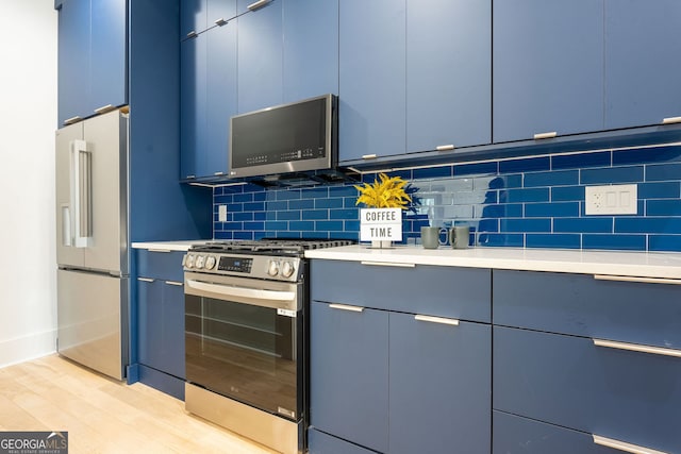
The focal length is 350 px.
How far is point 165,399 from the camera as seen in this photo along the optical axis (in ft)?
7.24

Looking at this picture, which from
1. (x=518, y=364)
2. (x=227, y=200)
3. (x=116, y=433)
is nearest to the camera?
(x=518, y=364)

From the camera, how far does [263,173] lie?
84.4 inches

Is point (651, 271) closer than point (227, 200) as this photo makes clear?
Yes

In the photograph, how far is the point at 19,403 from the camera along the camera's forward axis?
209 centimetres

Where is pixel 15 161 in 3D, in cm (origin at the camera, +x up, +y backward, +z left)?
(51, -272, 251)

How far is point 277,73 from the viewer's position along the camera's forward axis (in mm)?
2176

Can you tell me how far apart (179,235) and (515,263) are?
236 centimetres

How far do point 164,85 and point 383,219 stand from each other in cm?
199

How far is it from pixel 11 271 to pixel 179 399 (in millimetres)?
1779

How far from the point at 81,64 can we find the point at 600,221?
3.58 meters

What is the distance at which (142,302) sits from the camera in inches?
94.9

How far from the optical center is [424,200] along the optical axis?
2023 millimetres

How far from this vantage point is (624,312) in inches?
41.4

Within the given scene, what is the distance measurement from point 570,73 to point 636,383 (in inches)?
44.1

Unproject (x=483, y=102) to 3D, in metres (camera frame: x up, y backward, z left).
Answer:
(0.55, -1.56, -0.63)

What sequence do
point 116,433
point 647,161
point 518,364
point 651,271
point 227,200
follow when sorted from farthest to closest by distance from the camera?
point 227,200 > point 116,433 > point 647,161 > point 518,364 > point 651,271

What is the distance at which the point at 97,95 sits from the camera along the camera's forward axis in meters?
2.57

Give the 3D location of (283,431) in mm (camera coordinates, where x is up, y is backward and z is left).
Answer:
(-958, -1650, 267)

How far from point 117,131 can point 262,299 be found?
1.64m

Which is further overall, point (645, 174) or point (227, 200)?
point (227, 200)

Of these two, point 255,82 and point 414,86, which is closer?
point 414,86

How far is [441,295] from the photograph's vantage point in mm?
1339
